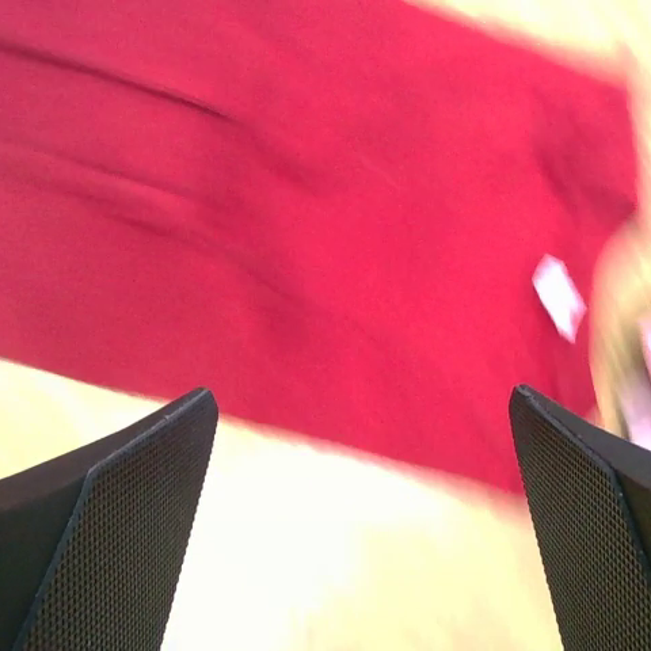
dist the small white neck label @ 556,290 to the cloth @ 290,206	177 millimetres
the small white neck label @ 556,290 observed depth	346 millimetres
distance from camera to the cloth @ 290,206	311 millimetres
